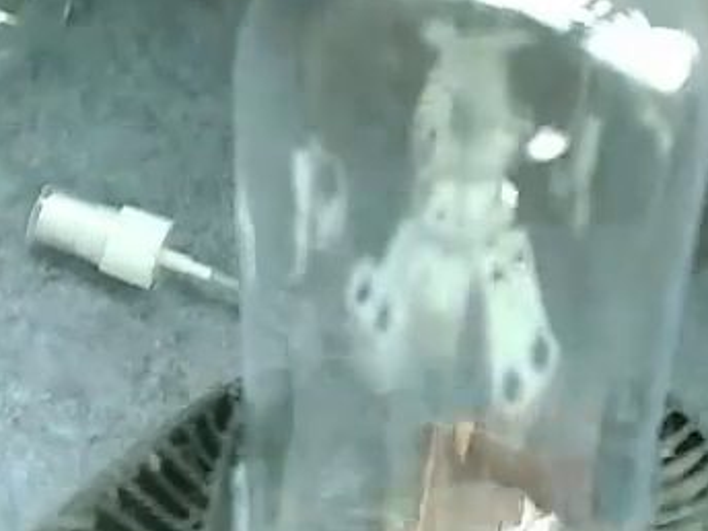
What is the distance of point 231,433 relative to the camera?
142 mm

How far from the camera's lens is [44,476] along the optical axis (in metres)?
0.293

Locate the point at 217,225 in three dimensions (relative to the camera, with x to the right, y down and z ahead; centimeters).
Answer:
(-4.8, -1.4, 32.4)

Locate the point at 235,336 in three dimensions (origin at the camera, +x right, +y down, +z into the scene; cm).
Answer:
(-4.0, 2.4, 31.9)

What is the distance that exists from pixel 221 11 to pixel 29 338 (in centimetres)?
13.5

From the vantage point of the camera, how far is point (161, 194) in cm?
32.1

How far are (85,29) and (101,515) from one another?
9.51 inches

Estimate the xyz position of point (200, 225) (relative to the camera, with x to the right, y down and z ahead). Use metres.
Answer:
(-0.053, -0.014, 0.323)

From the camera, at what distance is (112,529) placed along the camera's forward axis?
0.396ft

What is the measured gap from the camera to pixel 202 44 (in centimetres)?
33.6

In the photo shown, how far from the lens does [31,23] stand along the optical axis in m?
0.320

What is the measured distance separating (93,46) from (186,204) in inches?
2.55

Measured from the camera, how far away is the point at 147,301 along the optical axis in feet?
1.027

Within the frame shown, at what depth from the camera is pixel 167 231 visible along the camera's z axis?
11.72 inches

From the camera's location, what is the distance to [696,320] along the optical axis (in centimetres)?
36.6
